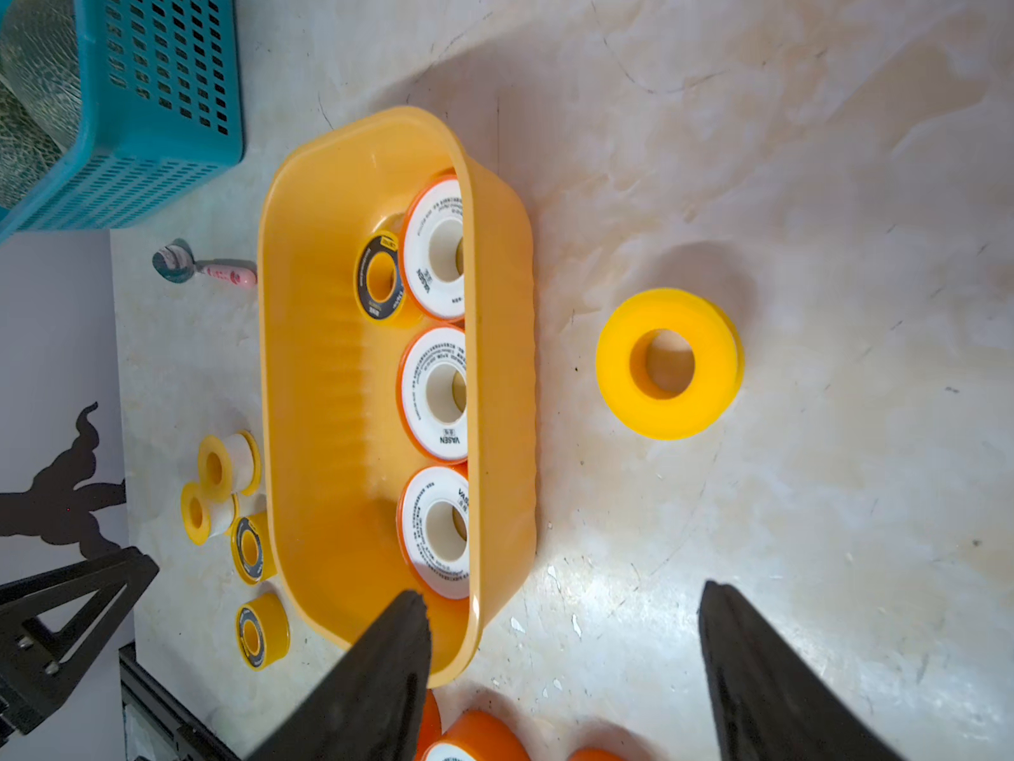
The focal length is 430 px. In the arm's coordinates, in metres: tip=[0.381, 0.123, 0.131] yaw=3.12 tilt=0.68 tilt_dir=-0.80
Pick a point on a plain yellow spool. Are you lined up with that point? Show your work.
Plain yellow spool: pixel (669, 363)
Where the gripper would land, going straight down: (698, 490)
Gap right in the picture ≈ -0.013 m
Gap up in the picture ≈ 0.054 m
Picture right, in the arm's axes = (cos(yaw), sin(yaw)) = (cos(3.12), sin(3.12)) = (-1.000, 0.022)
Picture up, in the arm's axes = (-sin(yaw), cos(yaw)) = (-0.022, -1.000)
Move = gap right × picture right + gap up × picture up = -0.013 × (-1.000, 0.022) + 0.054 × (-0.022, -1.000) = (0.012, -0.054) m
Goal = tip + move = (0.381, 0.123) + (0.012, -0.054) = (0.393, 0.069) m
Distance to move = √(0.012² + (-0.054)²) = 0.055 m
Lined up (within 0.02 m)? 0.055 ≥ 0.02, so no
